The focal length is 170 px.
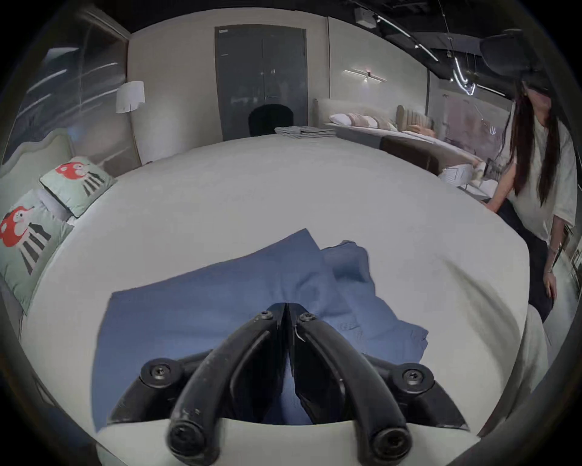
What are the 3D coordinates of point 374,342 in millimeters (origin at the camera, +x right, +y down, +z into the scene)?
(69, 92, 113)

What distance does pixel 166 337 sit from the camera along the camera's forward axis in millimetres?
113

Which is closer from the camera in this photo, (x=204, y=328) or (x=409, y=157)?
(x=204, y=328)

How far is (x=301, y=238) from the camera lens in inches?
8.32

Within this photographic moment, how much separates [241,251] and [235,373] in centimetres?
16.2

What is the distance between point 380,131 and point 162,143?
3.102m

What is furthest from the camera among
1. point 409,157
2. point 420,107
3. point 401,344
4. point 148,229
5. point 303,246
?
point 420,107

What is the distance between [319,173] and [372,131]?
188.9 centimetres

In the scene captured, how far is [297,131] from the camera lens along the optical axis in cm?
88.8

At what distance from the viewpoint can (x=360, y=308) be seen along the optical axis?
13.9 centimetres

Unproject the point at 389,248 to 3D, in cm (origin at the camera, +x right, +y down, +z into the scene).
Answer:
(12.7, 2.1, 19.9)

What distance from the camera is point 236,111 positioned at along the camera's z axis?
2091 millimetres

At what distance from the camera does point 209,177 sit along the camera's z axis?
1.388ft

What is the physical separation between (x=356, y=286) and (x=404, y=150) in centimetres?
175.0

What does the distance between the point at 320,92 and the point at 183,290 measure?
336.7 centimetres

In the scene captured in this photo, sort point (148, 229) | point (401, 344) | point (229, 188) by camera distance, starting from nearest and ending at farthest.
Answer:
1. point (401, 344)
2. point (148, 229)
3. point (229, 188)

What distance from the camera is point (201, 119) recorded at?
1925 millimetres

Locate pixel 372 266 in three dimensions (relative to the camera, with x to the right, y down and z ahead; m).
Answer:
(0.092, 0.038, 0.179)

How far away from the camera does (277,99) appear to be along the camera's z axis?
2.201 m

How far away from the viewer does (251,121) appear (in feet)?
5.186

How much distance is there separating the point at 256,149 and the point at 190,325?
2.345ft

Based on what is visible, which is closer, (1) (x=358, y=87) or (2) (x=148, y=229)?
(2) (x=148, y=229)

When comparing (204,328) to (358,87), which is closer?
(204,328)
